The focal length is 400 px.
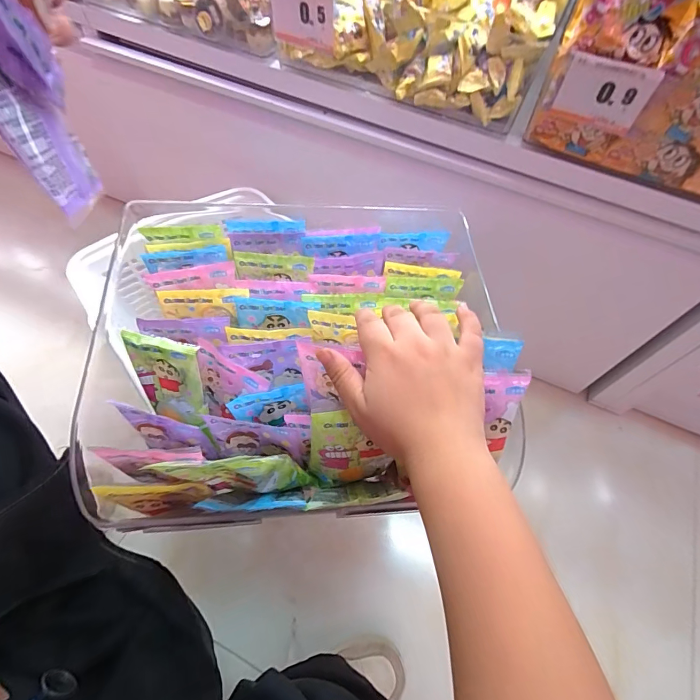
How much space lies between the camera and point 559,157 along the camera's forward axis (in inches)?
18.08

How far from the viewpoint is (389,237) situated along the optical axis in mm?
420

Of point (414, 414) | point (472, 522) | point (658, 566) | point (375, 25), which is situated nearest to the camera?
point (472, 522)

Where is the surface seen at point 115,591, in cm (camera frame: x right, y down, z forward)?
(-21.6, 22.3, 36.6)

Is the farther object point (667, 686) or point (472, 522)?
point (667, 686)

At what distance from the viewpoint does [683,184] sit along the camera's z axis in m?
0.425

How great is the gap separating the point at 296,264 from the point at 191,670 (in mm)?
346

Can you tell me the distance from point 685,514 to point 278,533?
635 millimetres

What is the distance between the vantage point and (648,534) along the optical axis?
0.619 meters

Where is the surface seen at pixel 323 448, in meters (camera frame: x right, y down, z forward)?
(-0.020, 0.074, 0.301)

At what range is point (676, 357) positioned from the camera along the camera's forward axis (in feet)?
1.922

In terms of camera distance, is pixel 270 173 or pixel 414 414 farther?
pixel 270 173

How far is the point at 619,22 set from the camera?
1.164ft

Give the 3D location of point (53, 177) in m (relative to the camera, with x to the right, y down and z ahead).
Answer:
(-0.196, -0.114, 0.264)

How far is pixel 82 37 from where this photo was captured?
23.59 inches

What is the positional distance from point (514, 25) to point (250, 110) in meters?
0.352

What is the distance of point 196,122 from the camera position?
0.633m

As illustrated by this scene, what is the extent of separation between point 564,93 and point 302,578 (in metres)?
0.678

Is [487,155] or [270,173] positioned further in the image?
[270,173]

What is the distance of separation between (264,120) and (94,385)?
485mm

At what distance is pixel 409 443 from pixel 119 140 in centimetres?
81.7

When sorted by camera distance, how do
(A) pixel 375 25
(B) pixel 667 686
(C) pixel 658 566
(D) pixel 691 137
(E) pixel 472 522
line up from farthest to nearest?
(C) pixel 658 566 > (B) pixel 667 686 > (A) pixel 375 25 > (D) pixel 691 137 > (E) pixel 472 522

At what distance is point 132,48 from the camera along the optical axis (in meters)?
0.595
